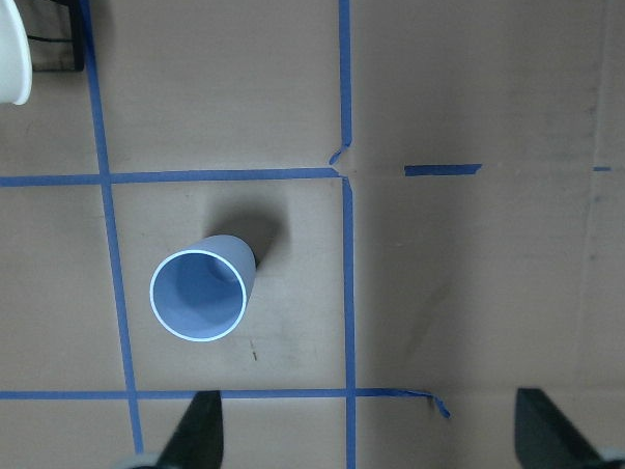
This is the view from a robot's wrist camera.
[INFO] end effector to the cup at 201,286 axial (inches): 11.9
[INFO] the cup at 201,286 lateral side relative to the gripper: left
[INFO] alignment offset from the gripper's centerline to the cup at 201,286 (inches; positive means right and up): (-5.6, -1.5)
